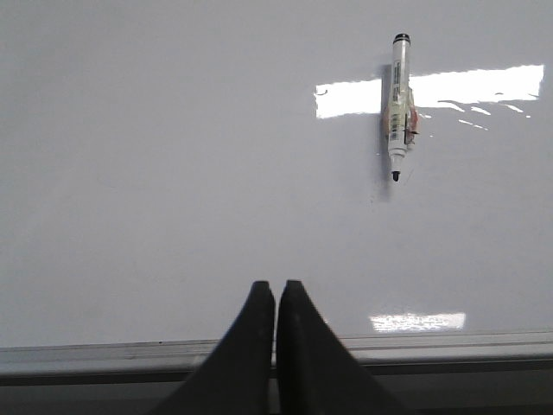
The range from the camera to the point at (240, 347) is 80 mm.
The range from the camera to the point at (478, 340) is 314 mm.
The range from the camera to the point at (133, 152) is 372 mm.
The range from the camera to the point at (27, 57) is 408 mm.
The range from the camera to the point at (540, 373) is 320 mm.
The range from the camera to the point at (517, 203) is 349 mm.
